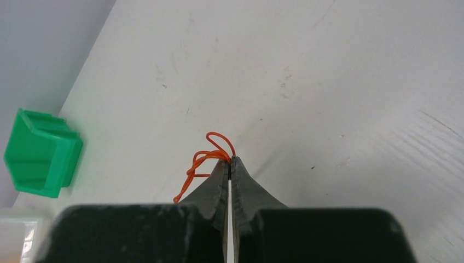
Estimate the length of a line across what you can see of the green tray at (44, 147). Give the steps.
Actual span ≈ 16.9 cm
Edges: (30, 192), (54, 116)
Apparent span = √((54 − 30)² + (192 − 116)²) = 80 px
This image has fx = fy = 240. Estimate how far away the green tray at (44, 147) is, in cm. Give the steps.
Distance = focal length × actual span / apparent span = 240 × 16.9 / 80 = 50.7 cm
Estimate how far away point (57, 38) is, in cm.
50.0
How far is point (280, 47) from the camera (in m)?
0.247
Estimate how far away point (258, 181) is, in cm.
23.8
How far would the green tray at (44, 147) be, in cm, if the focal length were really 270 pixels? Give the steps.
Distance = focal length × actual span / apparent span = 270 × 16.9 / 80 = 57.0 cm
